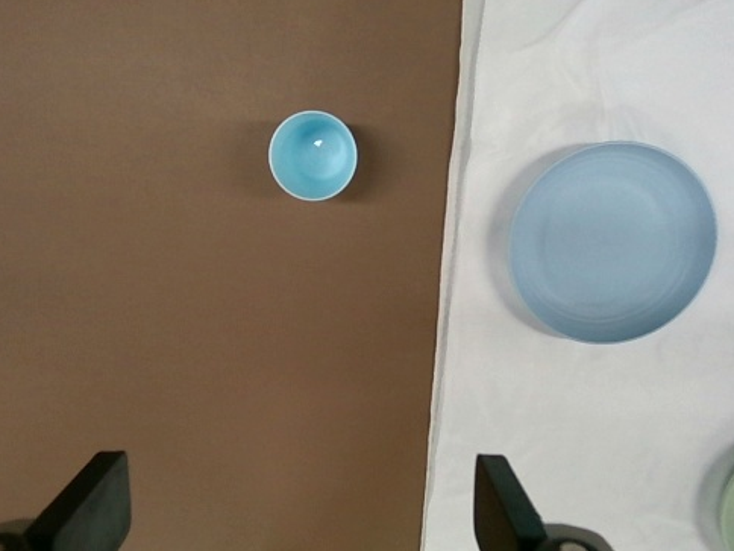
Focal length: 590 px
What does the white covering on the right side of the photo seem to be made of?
It seems to be made of fabric.
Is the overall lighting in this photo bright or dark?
Bright
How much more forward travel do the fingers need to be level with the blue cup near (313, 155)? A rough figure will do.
Around 427 millimetres forward.
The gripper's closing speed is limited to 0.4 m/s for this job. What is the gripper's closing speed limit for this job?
The closing speed limit is 0.4 m/s.
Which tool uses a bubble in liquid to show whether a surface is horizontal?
A spirit level
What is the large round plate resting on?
The plate is resting on a white cloth.
